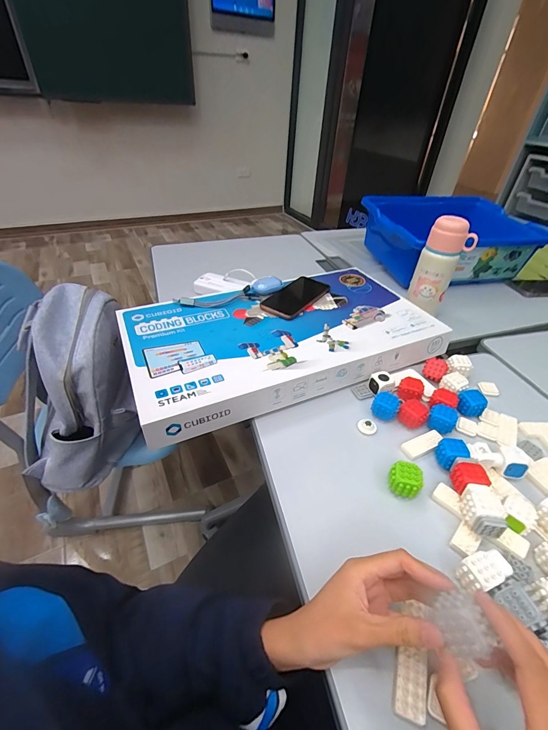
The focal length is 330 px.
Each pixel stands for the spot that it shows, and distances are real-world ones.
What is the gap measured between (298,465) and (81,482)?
0.491 meters

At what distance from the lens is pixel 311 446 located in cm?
47.3

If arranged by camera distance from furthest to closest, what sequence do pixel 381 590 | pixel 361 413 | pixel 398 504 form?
pixel 361 413 → pixel 398 504 → pixel 381 590

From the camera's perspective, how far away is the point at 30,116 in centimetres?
180.7

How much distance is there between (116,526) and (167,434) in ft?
2.319

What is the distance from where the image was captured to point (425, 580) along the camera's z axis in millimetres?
273

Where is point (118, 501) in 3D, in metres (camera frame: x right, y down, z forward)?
(-0.488, 0.426, 1.032)

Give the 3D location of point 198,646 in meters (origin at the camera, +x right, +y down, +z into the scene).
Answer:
(-0.070, 0.259, 0.304)

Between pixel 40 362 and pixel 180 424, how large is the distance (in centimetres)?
28.4

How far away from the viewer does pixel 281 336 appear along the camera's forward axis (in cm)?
57.6

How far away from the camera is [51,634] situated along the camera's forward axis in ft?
0.820

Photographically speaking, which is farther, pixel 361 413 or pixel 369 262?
pixel 369 262

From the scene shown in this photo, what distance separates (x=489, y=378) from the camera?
588mm

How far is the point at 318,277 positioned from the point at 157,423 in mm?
512

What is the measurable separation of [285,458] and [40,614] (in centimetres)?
29.3

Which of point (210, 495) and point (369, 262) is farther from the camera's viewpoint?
point (210, 495)

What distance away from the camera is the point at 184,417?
43.3 centimetres

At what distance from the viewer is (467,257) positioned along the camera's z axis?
82.2cm

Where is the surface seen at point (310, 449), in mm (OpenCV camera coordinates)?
(52, 121, 470)

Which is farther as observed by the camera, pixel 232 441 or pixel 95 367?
pixel 232 441

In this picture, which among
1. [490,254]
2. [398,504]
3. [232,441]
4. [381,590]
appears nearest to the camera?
[381,590]

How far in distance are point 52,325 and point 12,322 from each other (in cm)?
33.6

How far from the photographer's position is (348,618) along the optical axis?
0.263m
